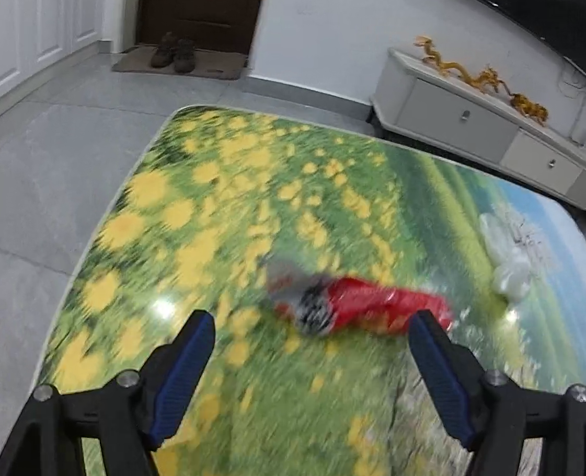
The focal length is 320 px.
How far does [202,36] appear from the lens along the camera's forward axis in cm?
174.8

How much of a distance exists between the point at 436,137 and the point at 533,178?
0.664m

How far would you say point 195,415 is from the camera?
0.129m

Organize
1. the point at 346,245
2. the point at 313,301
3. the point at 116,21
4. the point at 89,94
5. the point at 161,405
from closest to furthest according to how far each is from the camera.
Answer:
1. the point at 161,405
2. the point at 313,301
3. the point at 346,245
4. the point at 89,94
5. the point at 116,21

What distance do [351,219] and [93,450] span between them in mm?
228

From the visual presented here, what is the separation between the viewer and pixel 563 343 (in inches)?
7.78

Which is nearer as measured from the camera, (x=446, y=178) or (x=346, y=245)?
(x=346, y=245)

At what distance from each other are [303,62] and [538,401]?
5.083ft

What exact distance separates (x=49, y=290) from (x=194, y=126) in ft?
1.945

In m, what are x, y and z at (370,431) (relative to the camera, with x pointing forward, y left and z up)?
(0.138, -0.038, -0.099)

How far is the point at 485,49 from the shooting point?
113.8 centimetres

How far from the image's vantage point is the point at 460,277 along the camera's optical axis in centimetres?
22.7

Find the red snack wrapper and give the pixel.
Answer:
(359, 305)

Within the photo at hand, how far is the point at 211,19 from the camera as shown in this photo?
1.659m

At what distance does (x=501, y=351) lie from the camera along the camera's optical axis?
18.4cm

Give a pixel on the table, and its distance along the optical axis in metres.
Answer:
(223, 210), 0.222 metres

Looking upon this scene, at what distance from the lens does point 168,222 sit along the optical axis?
204mm

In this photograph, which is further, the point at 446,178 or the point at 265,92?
the point at 265,92

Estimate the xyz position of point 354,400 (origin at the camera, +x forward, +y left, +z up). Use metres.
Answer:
(0.149, -0.031, -0.085)
